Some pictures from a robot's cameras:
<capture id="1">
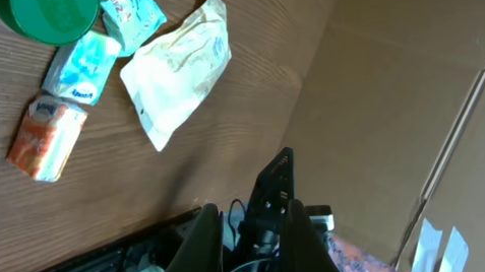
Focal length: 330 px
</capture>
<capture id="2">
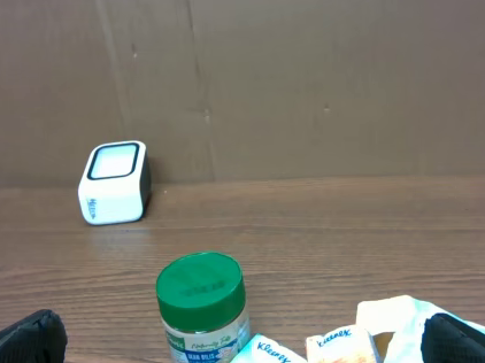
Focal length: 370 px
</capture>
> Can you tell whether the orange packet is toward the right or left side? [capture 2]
right
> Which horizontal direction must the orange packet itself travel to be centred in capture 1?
right
